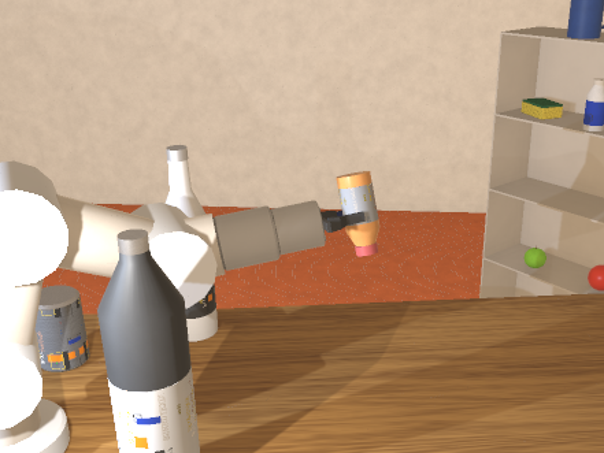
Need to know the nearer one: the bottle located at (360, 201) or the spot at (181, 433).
spot at (181, 433)
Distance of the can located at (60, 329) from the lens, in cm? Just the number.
105.6
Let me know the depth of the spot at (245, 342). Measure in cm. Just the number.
114.7
